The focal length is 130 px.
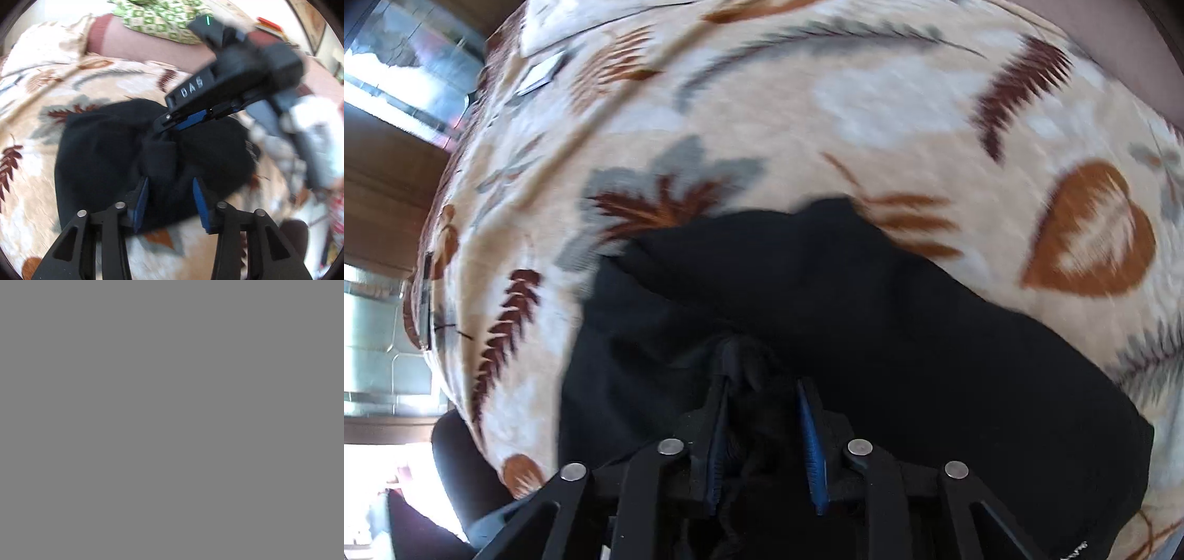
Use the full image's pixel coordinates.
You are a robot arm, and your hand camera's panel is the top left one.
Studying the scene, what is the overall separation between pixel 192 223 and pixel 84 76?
1.324ft

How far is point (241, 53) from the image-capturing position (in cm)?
6.2

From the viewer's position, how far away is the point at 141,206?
0.08 metres

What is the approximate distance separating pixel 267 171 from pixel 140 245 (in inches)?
12.79

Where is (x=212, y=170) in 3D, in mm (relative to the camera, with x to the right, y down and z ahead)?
(66, 42, 200)

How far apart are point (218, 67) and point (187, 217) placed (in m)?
0.16

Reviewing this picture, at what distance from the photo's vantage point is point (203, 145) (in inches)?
8.69

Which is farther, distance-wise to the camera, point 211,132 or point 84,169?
point 211,132

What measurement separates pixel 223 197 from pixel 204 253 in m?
0.09

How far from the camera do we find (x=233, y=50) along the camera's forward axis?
6.4 centimetres

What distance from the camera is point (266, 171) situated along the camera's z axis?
271 mm

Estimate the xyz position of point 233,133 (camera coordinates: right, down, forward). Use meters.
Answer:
(0.138, -0.026, 0.269)

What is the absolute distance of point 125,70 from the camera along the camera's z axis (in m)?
0.36

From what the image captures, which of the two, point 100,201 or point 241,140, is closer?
point 100,201

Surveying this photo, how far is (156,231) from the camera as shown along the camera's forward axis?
0.13 m

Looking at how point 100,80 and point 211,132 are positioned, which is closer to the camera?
point 211,132

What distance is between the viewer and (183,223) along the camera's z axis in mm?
144
